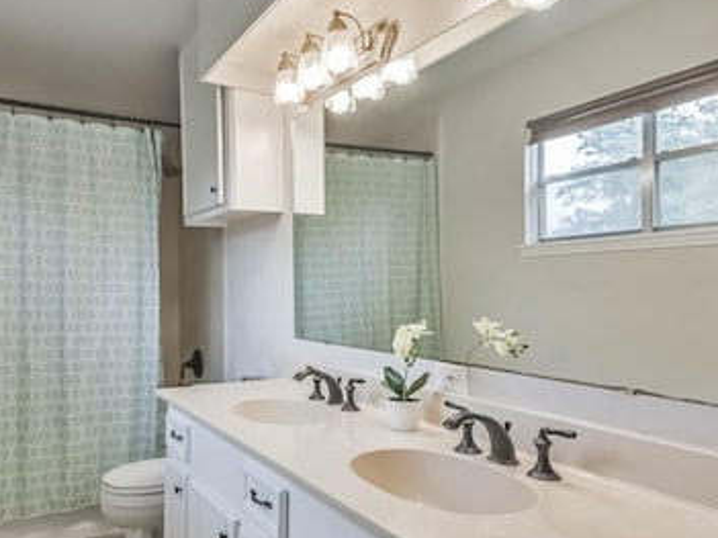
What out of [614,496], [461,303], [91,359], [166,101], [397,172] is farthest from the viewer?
[166,101]

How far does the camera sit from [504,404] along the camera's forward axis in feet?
4.42

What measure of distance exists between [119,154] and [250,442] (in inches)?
77.9

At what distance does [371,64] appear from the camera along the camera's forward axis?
1808 mm

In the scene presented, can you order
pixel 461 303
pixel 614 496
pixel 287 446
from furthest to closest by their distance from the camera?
pixel 461 303, pixel 287 446, pixel 614 496

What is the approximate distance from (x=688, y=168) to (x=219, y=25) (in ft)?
5.36

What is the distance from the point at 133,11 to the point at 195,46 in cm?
31

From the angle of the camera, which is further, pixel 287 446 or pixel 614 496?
pixel 287 446

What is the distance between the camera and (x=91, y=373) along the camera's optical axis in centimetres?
257

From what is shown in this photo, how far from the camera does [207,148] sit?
2.36 meters

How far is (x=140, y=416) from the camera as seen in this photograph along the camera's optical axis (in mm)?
2685

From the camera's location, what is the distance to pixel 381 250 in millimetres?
1892

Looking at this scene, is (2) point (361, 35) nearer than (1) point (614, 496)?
No

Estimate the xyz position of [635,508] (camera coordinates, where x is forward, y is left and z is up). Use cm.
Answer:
(99, -47, -42)

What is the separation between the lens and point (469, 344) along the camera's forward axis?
1.51 m

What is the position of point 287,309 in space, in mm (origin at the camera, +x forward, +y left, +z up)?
(2294, 322, -180)

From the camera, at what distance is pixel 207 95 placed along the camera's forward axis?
7.71ft

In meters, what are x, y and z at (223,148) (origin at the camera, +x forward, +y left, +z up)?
(2.22, 0.58, 0.50)

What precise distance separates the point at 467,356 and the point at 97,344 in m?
1.97

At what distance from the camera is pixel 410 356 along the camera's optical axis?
153cm

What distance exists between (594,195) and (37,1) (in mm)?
2372

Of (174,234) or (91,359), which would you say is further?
(174,234)

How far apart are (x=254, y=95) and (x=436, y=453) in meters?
1.62
